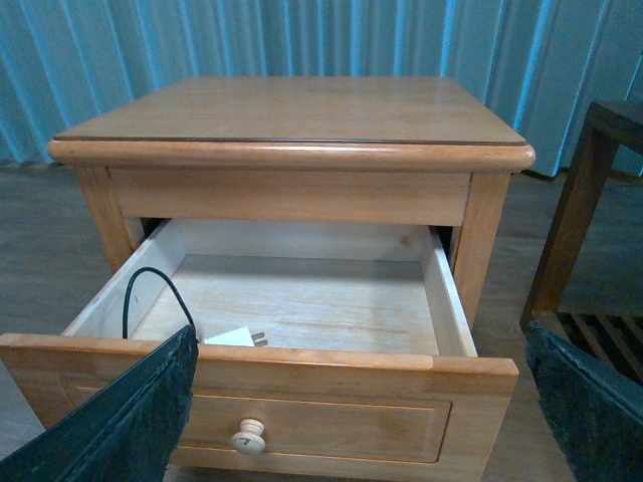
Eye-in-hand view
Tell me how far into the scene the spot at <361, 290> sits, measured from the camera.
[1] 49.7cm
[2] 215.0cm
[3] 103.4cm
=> [1]
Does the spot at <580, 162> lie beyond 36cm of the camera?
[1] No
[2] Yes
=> [2]
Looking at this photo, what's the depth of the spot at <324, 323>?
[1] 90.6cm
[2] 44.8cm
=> [2]
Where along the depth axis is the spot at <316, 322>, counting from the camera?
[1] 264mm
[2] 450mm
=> [2]
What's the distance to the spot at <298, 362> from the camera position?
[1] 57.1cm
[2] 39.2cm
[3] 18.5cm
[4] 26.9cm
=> [4]
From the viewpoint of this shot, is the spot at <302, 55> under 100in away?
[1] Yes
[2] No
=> [1]
